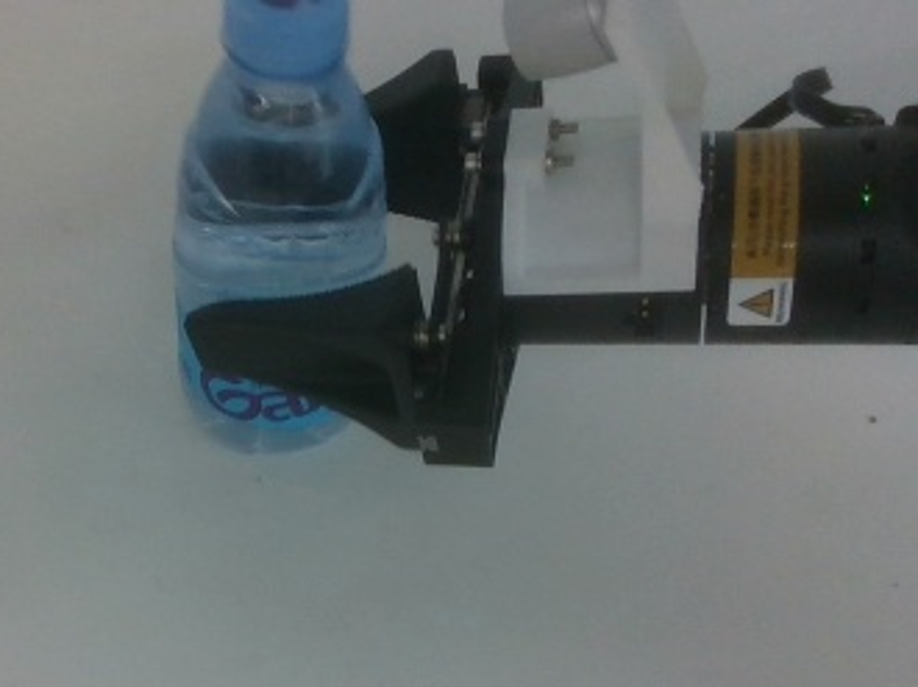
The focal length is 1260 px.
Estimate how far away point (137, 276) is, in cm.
50.7
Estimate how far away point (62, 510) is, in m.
0.435
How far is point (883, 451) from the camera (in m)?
0.462
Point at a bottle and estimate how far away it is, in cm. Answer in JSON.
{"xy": [282, 162], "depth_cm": 33.3}
